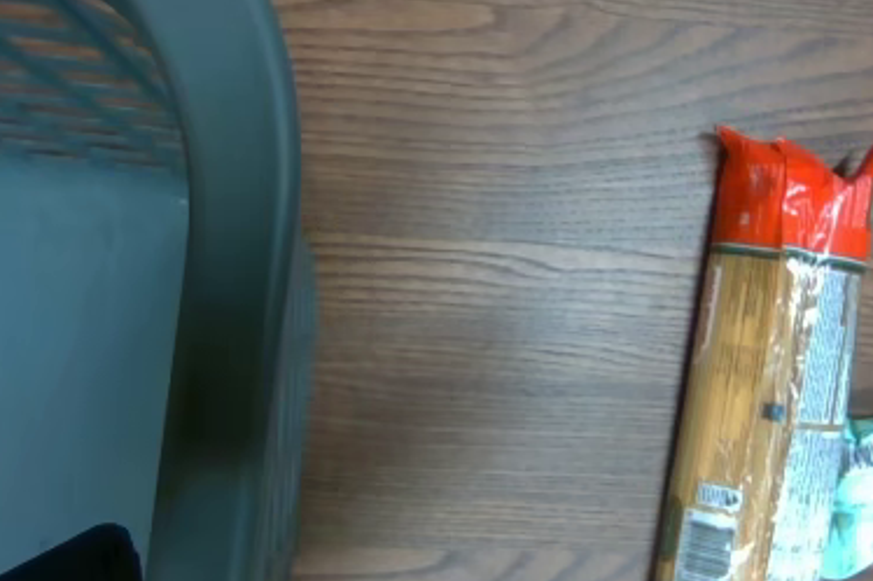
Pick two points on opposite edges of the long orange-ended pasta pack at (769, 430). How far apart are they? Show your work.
Physical size ≈ 7.7 cm
Endpoints: (683, 418), (840, 441)
Size in the image = √((840 - 683)² + (441 - 418)²) = 159 px
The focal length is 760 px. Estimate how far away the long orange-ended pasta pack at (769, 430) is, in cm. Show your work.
Distance = focal length × physical size / size in the image = 760 × 7.7 / 159 = 36.8 cm
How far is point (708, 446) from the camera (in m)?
0.384
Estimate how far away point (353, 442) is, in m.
0.393
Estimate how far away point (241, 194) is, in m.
0.130
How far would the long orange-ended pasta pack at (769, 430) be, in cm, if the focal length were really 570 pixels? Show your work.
Distance = focal length × physical size / size in the image = 570 × 7.7 / 159 = 27.6 cm
